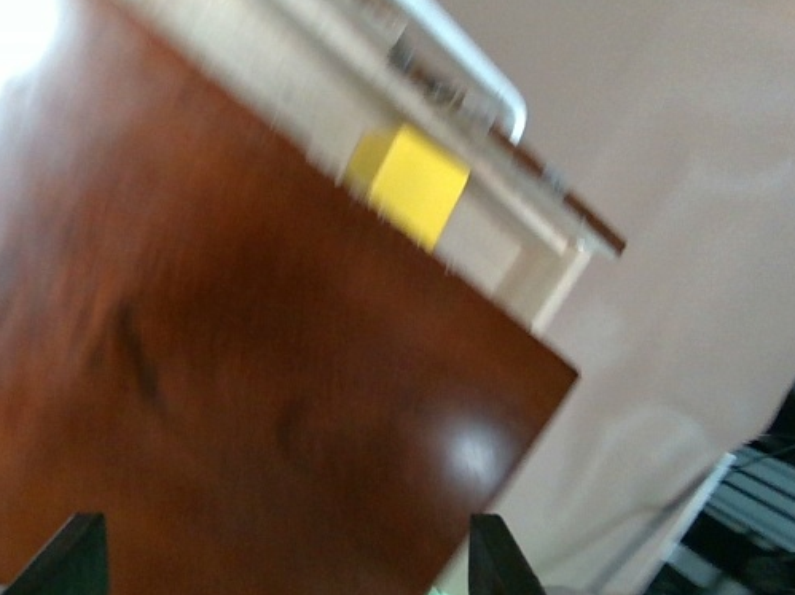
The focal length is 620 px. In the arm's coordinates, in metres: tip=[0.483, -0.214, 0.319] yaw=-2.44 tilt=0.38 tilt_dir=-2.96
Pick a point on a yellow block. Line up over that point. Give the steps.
Yellow block: pixel (408, 177)
Going straight down, the gripper lands at: (215, 371)
Gap right in the image ≈ 0.119 m
Gap up in the image ≈ 0.075 m
Image right, in the arm's axes = (cos(yaw), sin(yaw)) = (cos(-2.44), sin(-2.44)) = (-0.764, -0.645)
Image up, in the arm's axes = (-sin(yaw), cos(yaw)) = (0.645, -0.764)
Move = gap right × image right + gap up × image up = 0.119 × (-0.764, -0.645) + 0.075 × (0.645, -0.764) = (-0.043, -0.134) m
New position = tip + move = (0.483, -0.214) + (-0.043, -0.134) = (0.440, -0.348) m
Length of the move = √((-0.043)² + (-0.134)²) = 0.141 m
Lined up to begin with (within 0.02 m)? 0.141 ≥ 0.02, so no
